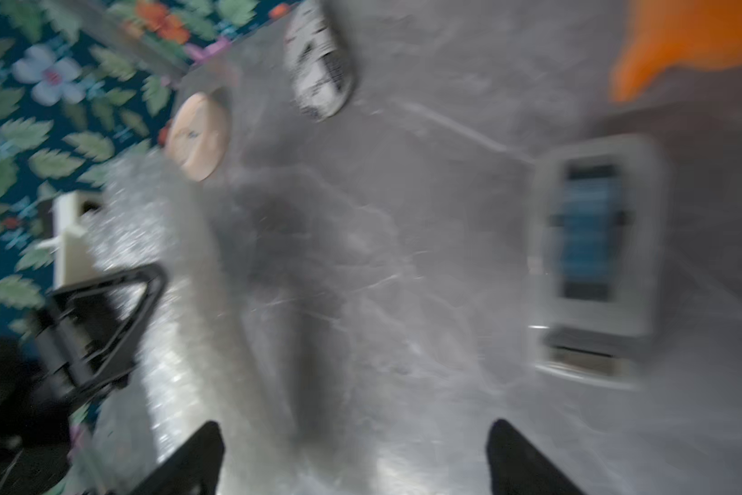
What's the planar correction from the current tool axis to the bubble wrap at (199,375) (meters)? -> The gripper should go 0.096 m left and 0.061 m down.
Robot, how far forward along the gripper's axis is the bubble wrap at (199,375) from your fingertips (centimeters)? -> Roughly 8.3 cm ahead of the tips.
